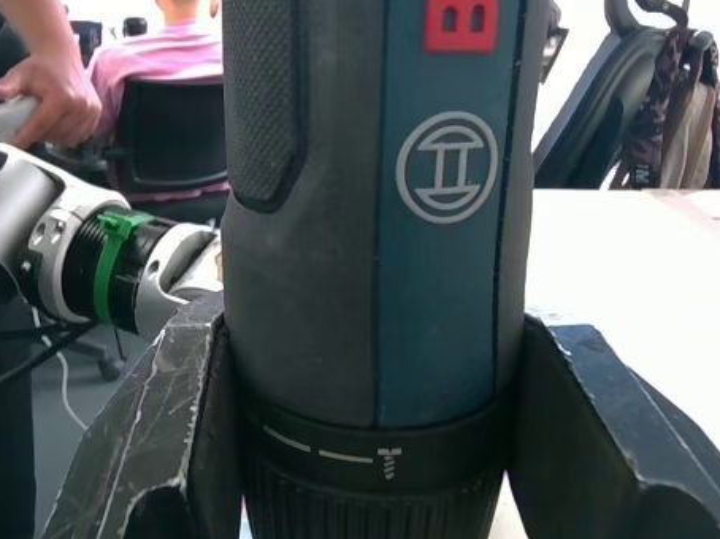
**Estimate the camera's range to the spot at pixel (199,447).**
0.062 m.

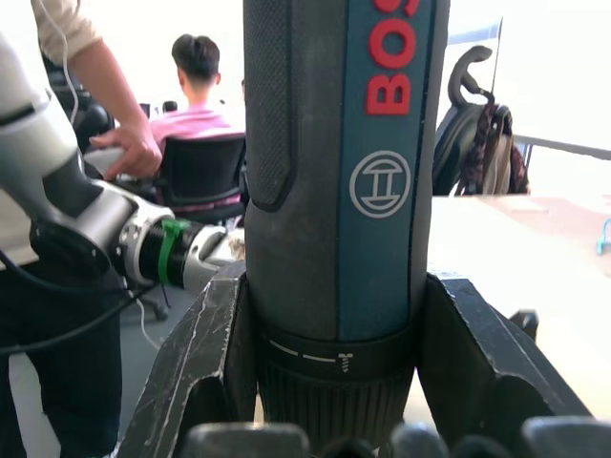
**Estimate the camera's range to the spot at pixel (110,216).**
0.294 m.

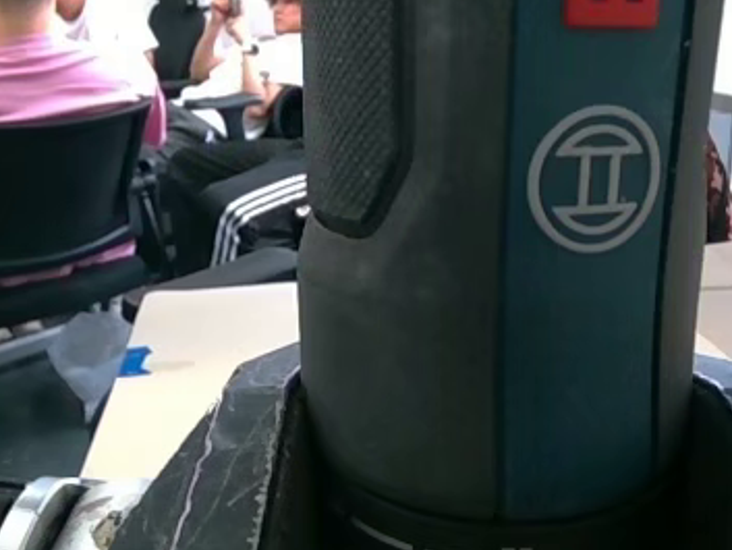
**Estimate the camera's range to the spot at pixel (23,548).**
0.258 m.

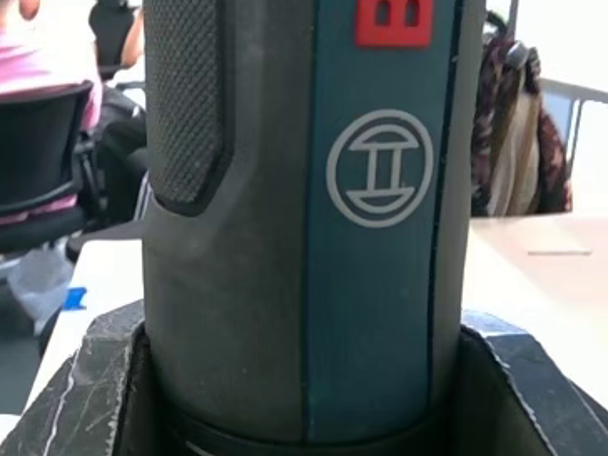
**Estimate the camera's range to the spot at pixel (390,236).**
0.066 m.

